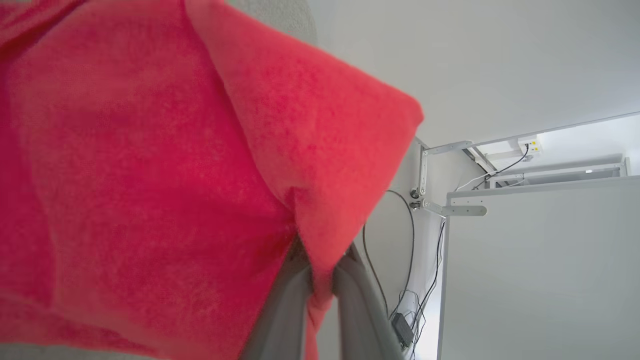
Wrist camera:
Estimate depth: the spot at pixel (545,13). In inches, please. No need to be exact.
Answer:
18in.
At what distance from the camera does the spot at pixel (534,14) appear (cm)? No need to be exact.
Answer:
45cm.
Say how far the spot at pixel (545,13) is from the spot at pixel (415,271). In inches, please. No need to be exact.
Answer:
33in.
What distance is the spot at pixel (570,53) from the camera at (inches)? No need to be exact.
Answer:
19in.
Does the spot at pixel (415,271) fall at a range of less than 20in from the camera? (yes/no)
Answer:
No.
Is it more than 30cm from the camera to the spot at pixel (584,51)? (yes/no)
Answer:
Yes.
